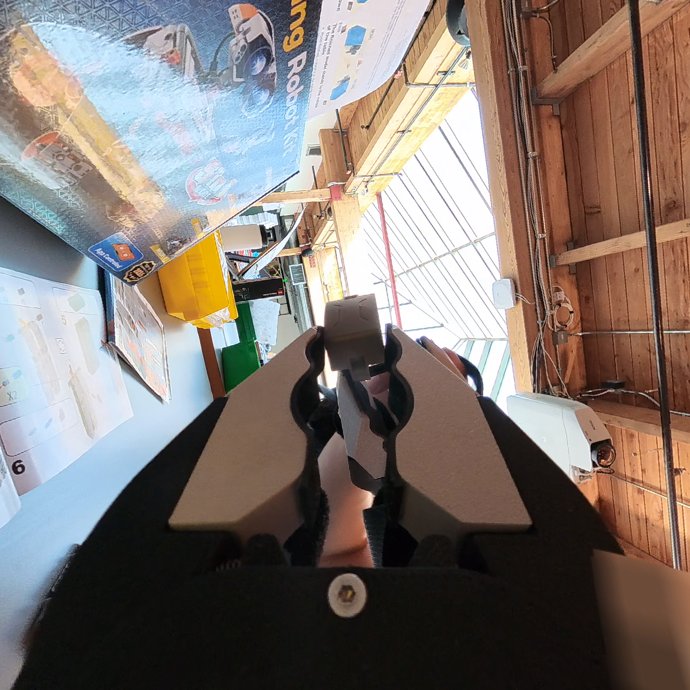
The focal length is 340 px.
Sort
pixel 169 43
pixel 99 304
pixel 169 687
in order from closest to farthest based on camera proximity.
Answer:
1. pixel 169 687
2. pixel 169 43
3. pixel 99 304

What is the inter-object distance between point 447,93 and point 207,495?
5.555 meters

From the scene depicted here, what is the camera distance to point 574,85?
8.267 ft

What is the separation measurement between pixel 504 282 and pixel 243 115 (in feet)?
9.543

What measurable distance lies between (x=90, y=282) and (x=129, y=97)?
0.669 ft

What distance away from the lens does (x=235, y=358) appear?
1037mm

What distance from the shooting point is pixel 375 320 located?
0.442 ft

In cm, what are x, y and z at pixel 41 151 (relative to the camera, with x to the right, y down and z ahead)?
(-15.1, -9.6, 18.0)

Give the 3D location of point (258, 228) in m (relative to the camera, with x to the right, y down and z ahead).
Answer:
(-0.257, -0.345, 1.049)

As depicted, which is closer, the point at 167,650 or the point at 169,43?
the point at 167,650

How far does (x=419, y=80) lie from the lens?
4.068 metres

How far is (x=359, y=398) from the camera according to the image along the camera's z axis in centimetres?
15.1

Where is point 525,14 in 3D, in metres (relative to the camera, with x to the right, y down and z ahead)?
(1.355, -2.451, 2.597)

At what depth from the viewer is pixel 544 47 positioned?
2684mm

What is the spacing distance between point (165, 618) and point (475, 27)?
3.748 metres

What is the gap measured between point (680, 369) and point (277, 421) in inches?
121.94

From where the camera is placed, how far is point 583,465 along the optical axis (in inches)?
79.30

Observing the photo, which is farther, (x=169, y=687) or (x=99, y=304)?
(x=99, y=304)

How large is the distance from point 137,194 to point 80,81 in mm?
87

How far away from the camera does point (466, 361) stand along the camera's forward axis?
0.647 feet

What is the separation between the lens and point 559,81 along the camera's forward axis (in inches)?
95.56

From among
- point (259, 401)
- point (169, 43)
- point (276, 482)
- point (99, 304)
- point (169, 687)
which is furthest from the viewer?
point (99, 304)

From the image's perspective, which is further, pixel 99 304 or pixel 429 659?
pixel 99 304
